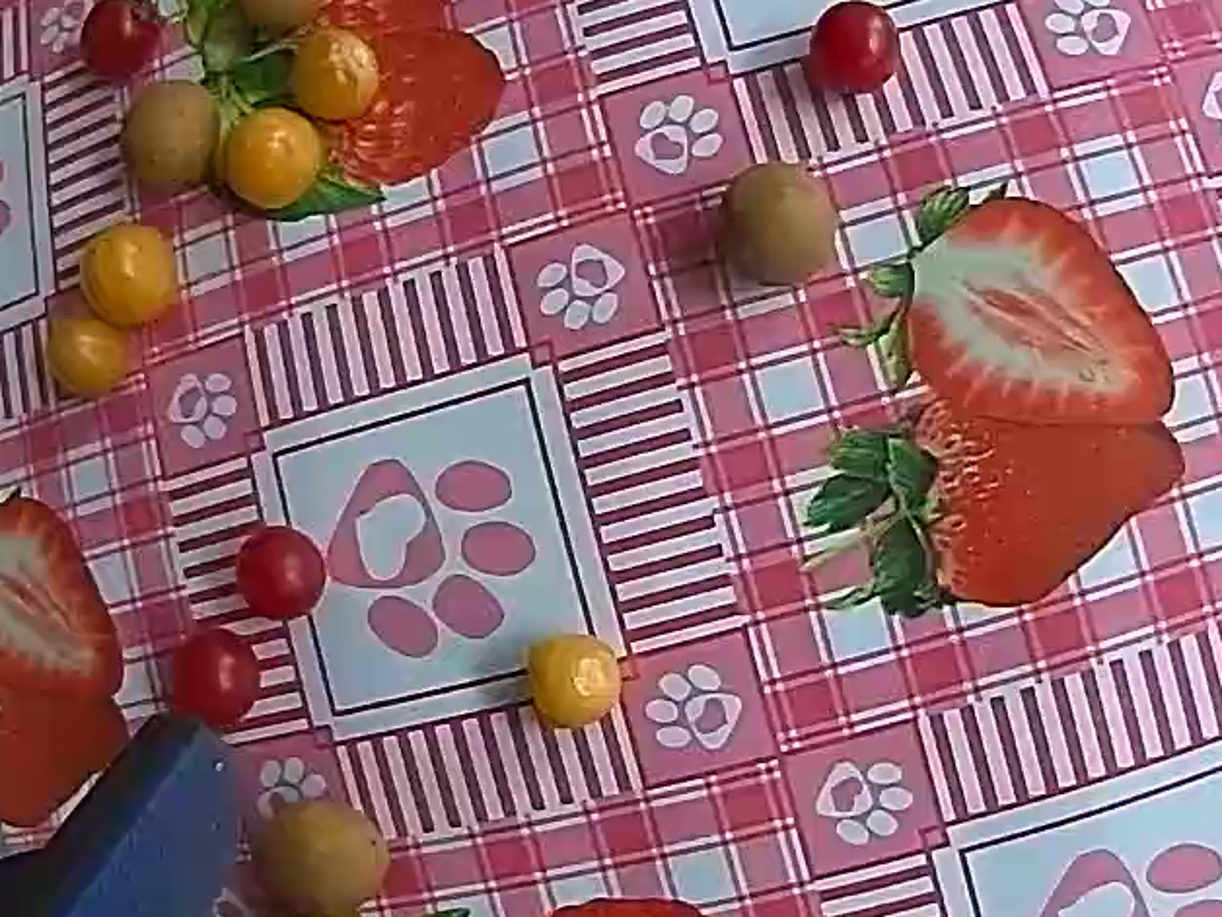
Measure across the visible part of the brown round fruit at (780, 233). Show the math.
True span ≈ 2.5 cm
Edges: (780, 162), (780, 283)
Apparent span = 283 − 162 = 121 px
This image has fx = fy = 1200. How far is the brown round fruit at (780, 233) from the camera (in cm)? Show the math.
Distance = focal length × true span ÷ apparent span = 1200 × 2.5 ÷ 121 = 24.8 cm
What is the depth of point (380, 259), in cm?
26.8
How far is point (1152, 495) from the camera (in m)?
0.24
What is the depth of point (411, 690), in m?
0.25
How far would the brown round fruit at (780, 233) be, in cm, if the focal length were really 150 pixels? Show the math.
Distance = focal length × true span ÷ apparent span = 150 × 2.5 ÷ 121 = 3.1 cm
